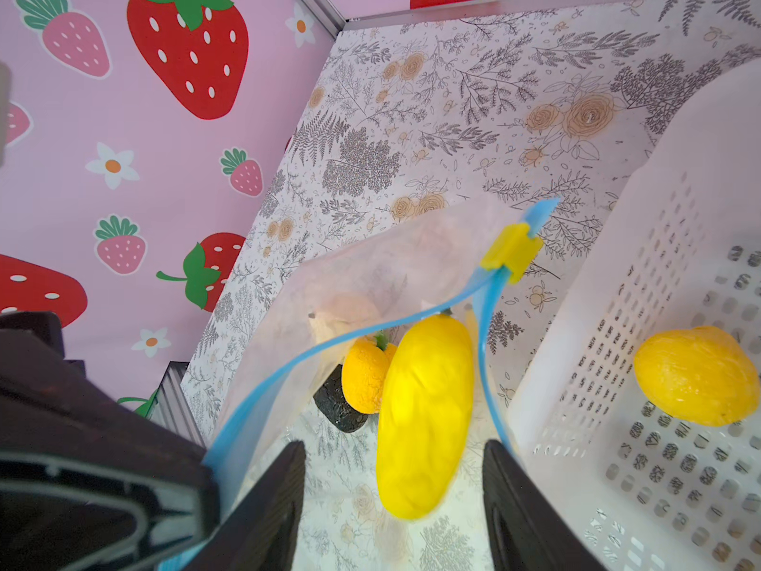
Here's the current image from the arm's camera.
Question: how far ahead along the gripper direction is the white basket at pixel (712, 113)
Give it in centimetres. Roughly is fine.
Answer: ~11 centimeters

Question: How far sideways must you move the gripper to be aligned with the white basket at pixel (712, 113) (centimetres)? Roughly is fine.
Answer: 16 centimeters to the right

Question: What's the gripper-frame vertical offset between the gripper's line and the white basket at pixel (712, 113) (centimetres)? Roughly is fine.
Answer: 8 centimeters up

